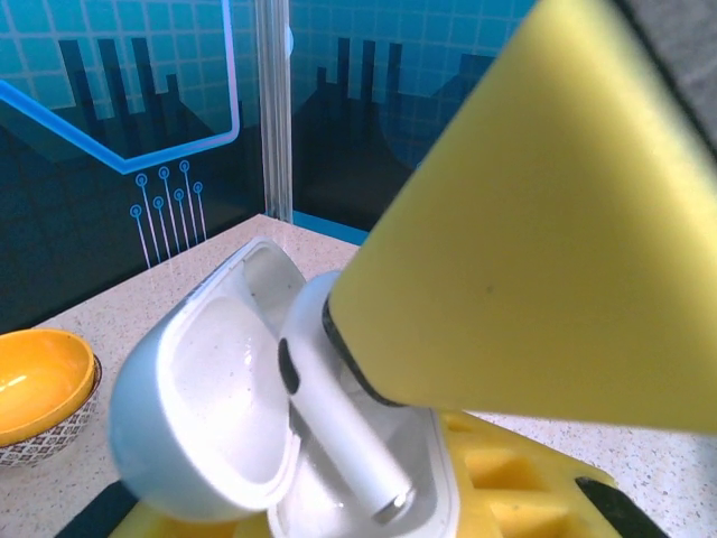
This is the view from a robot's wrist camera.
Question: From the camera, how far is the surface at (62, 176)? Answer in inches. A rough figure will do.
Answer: About 20 in

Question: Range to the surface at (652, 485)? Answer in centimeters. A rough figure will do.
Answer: About 37 cm

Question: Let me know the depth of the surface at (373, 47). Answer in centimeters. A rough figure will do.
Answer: About 64 cm

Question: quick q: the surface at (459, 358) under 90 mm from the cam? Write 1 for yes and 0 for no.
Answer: 1

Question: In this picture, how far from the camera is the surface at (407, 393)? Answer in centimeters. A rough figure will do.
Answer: About 5 cm

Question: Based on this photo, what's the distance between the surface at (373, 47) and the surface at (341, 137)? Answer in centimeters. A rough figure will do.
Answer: About 15 cm

